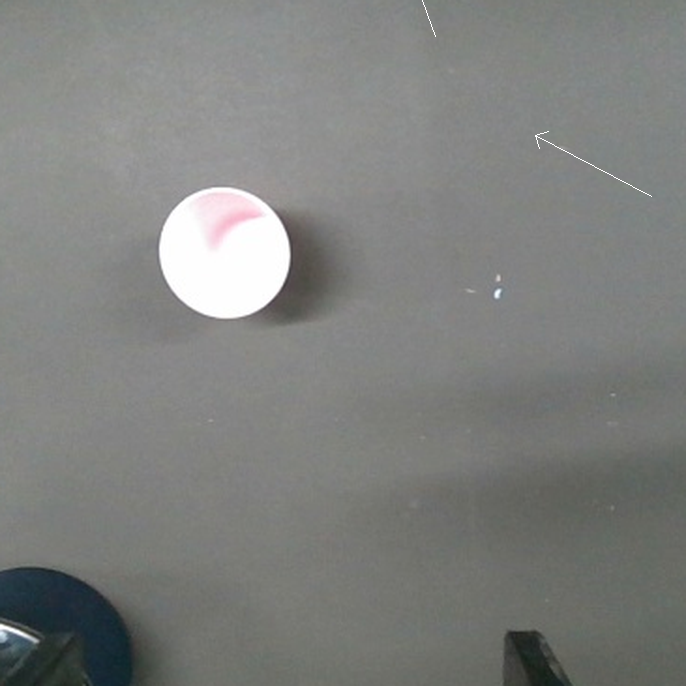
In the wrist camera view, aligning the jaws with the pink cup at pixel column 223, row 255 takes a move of 0.073 meters left and 0.136 meters up.
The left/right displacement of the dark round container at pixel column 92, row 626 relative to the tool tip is 0.179 meters left.
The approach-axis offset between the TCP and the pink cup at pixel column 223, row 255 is 0.357 meters.
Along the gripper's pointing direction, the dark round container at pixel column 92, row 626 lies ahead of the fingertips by 0.374 meters.
